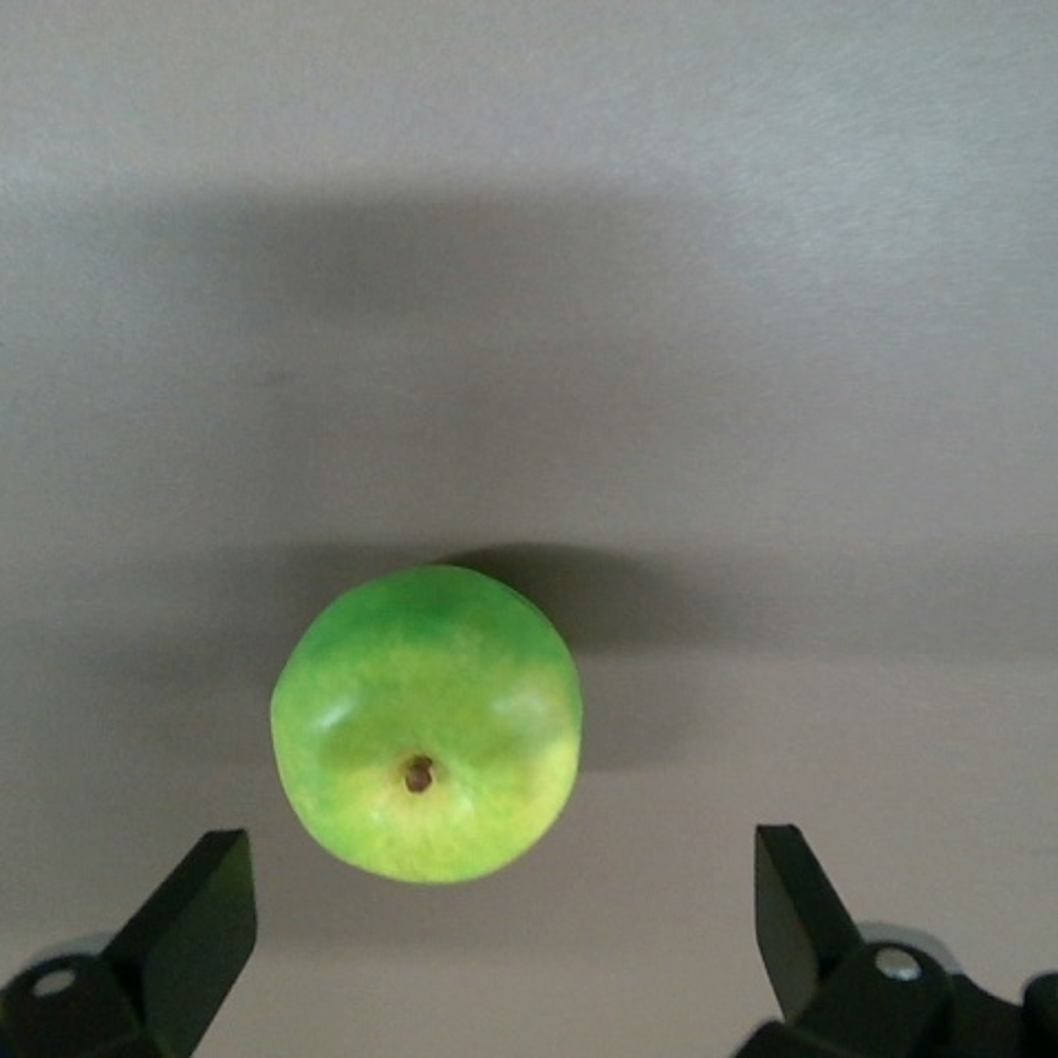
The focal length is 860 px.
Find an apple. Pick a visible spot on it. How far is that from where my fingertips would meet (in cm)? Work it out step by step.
Where the fingertips would meet: at (504, 843), depth ≈ 16.4 cm
Apple: at (426, 704), depth ≈ 19.9 cm
Ahead = object depth − fingertip depth = 19.9 − 16.4 = 3.5 cm
Right of the fingertips ≈ -2.1 cm
Down from the fingertips ≈ -2.0 cm
Distance = √(ahead² + right² + down²) = √(3.5² + (-2.1)² + (-2.0)²) = 4.5 cm
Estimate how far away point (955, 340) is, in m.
0.224
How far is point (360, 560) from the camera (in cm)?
25.7
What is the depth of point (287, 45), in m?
0.210
